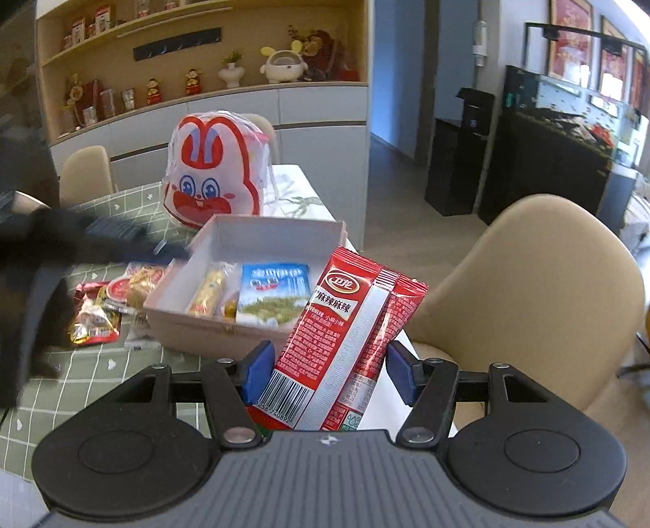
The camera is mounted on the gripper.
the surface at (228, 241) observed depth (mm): 443
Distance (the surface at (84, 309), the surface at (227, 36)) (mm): 1535
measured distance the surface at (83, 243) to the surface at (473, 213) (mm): 2593
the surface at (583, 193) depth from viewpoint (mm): 1226
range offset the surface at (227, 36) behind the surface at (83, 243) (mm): 1009
